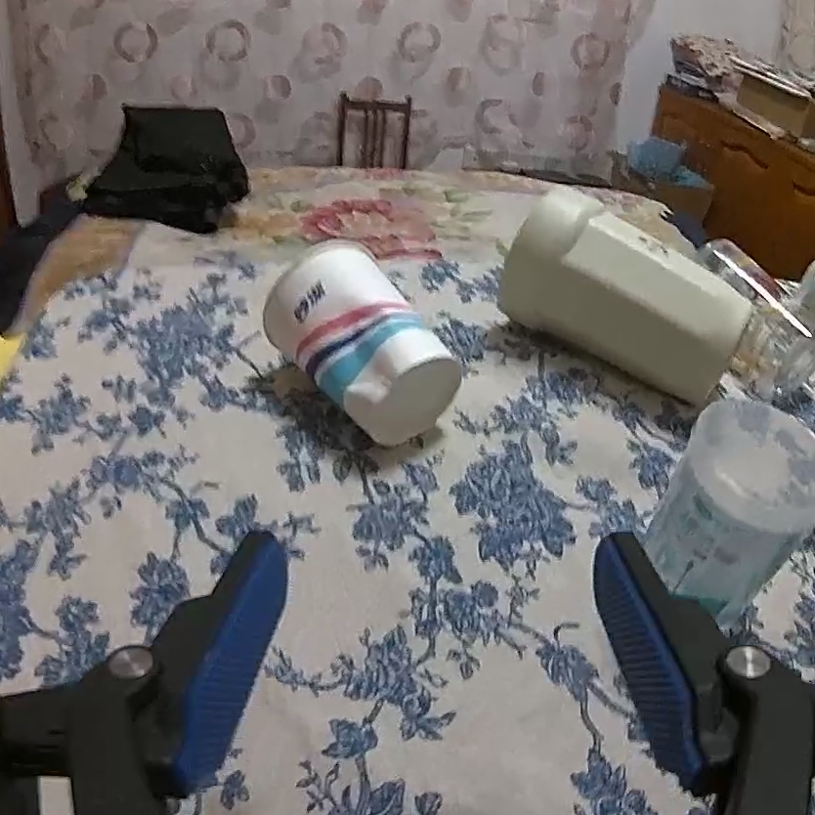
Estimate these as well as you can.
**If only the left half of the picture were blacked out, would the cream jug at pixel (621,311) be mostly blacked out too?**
no

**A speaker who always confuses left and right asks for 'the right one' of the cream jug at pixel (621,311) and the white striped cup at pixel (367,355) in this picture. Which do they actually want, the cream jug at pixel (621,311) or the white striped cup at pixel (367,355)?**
the white striped cup

